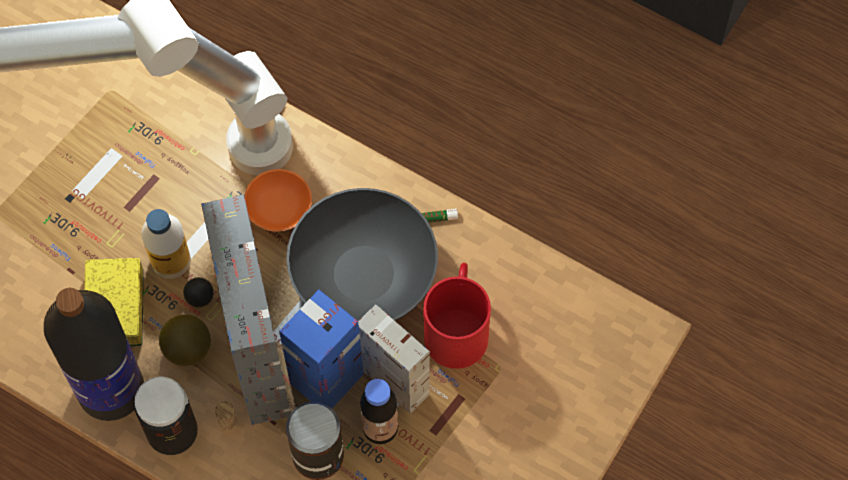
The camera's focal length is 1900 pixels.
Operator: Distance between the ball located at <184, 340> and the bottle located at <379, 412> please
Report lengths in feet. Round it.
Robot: ~1 ft
